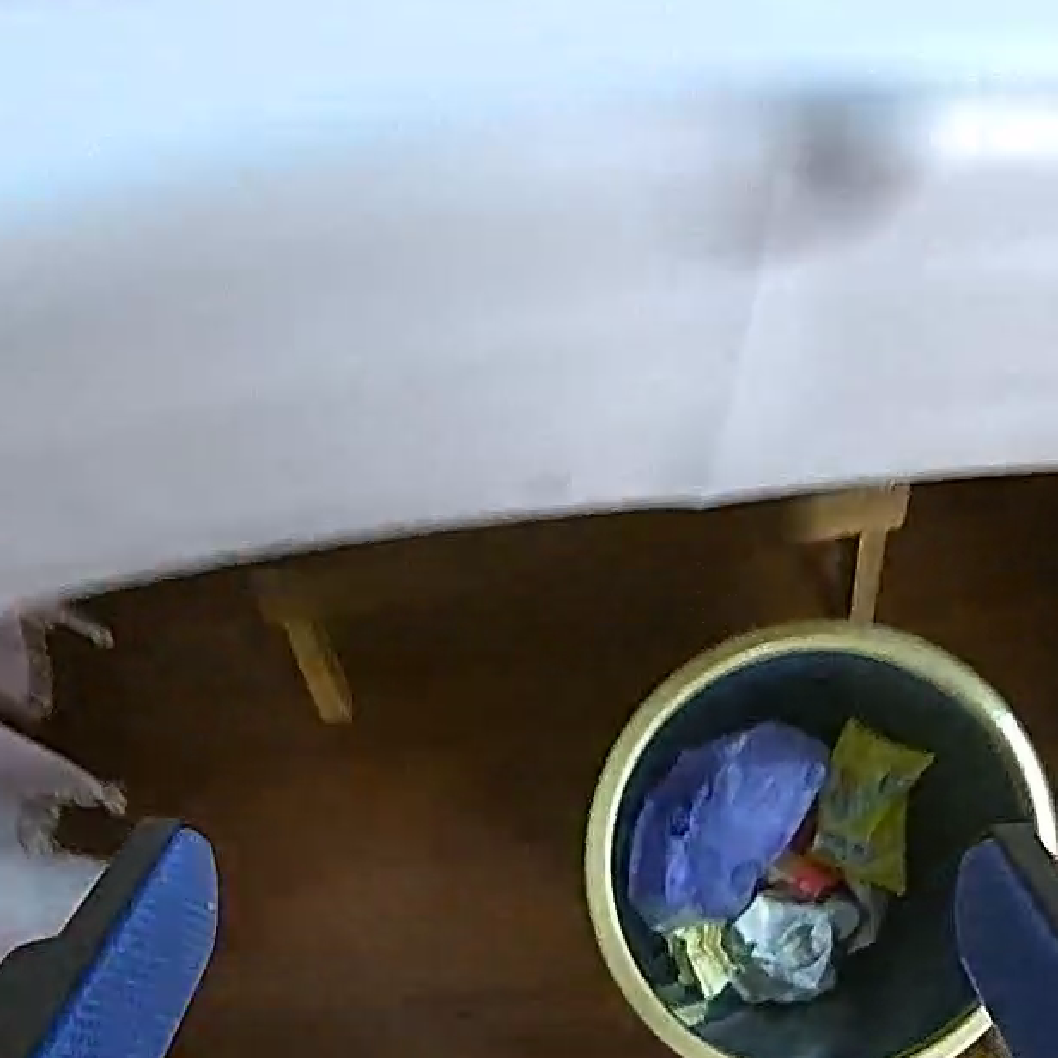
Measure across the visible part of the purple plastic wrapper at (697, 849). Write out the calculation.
Real size ≈ 14.7 cm
Edges: (649, 924), (780, 723)
Size in pixels = √((780 - 649)² + (924 - 723)²) = 240 px
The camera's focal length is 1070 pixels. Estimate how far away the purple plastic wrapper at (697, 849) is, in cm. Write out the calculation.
Depth = focal length × real size / size in pixels = 1070 × 14.7 / 240 = 65.5 cm
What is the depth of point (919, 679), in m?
0.569
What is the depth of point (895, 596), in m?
0.792
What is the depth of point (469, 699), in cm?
79.1
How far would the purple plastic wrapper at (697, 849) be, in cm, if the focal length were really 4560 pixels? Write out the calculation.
Depth = focal length × real size / size in pixels = 4560 × 14.7 / 240 = 279.3 cm
